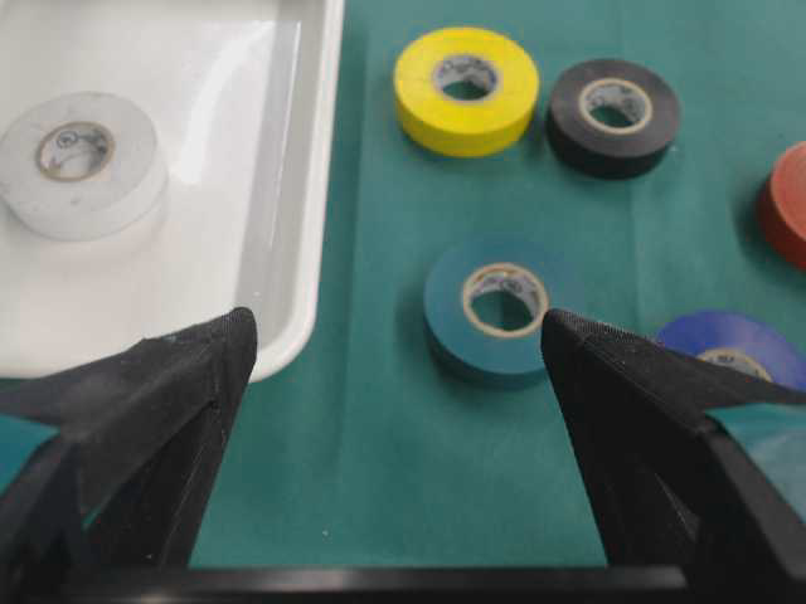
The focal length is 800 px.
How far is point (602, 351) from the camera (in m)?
0.130
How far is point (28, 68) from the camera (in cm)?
43.1
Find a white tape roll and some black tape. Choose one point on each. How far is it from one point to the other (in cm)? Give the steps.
White tape roll: at (82, 162), depth ≈ 38.7 cm
Black tape: at (588, 145), depth ≈ 39.3 cm
Offset across the image ≈ 24.6 cm
Depth offset = 39.3 - 38.7 = 0.6 cm
Straight-line distance = sqrt(offset across the image^2 + depth offset^2) = sqrt(24.6^2 + 0.6^2) = 24.6 cm
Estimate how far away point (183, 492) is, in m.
0.131
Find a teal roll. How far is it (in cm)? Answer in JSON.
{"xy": [488, 355], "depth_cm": 33.3}
